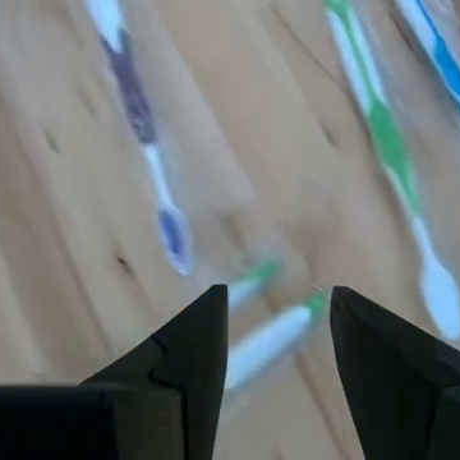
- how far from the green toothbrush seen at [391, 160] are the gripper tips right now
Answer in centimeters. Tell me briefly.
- About 11.8 cm.
